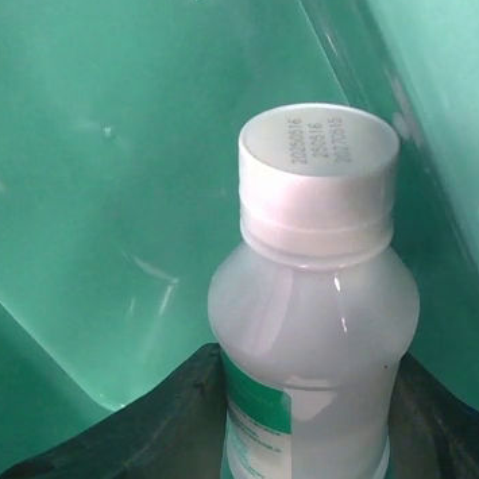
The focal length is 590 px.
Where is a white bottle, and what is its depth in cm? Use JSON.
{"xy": [312, 297], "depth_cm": 10.3}
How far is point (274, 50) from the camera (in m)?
0.174
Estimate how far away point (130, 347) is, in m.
0.221
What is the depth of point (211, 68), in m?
0.176
